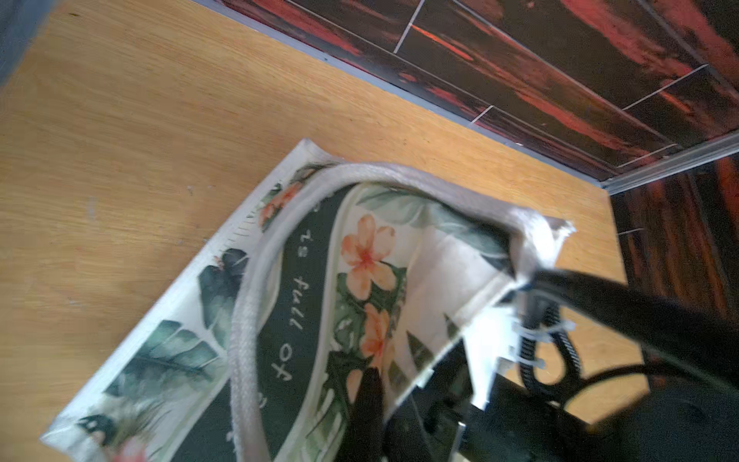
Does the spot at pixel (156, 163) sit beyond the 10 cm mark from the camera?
yes
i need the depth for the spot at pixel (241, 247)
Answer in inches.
I'd estimate 12.1 in.
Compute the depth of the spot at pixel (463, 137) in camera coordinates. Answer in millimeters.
535 mm or so.
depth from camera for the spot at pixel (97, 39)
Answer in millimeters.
298 mm, roughly.
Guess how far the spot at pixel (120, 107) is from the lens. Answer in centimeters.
It's about 29.1 cm away.
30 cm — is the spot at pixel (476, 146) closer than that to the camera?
no
